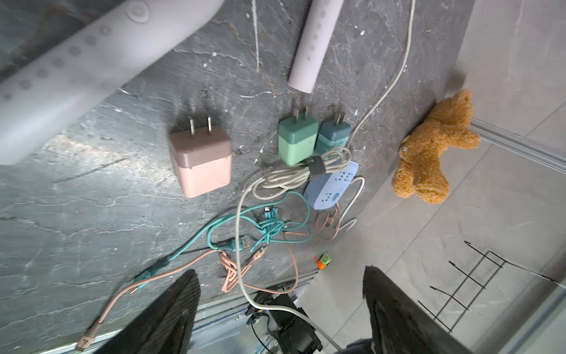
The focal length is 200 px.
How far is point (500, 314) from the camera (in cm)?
54.3
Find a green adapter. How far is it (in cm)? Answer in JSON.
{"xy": [295, 137], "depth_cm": 20.7}
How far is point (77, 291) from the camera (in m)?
0.17
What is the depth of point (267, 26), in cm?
15.4
